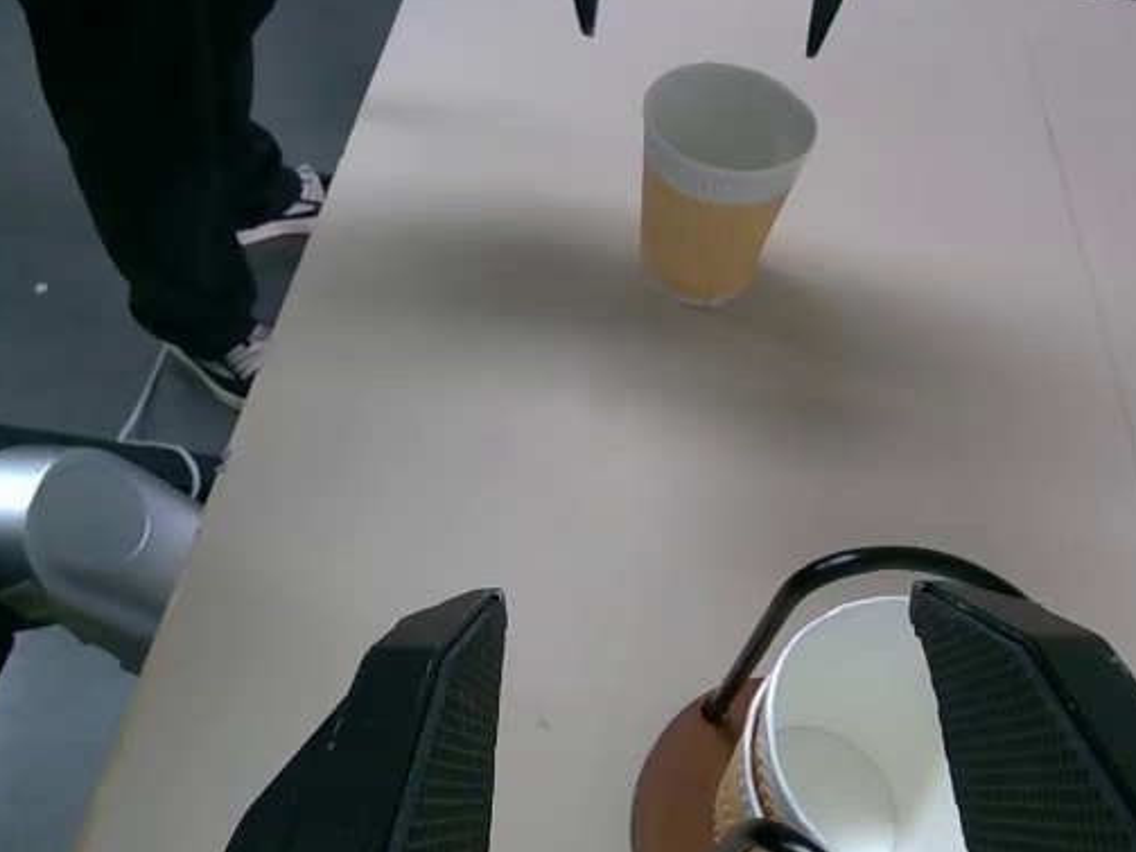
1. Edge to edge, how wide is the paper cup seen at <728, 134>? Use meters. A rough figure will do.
about 0.07 meters
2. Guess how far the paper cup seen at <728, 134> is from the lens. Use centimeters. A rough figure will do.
about 40 centimeters
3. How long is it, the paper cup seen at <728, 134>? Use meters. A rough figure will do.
about 0.10 meters
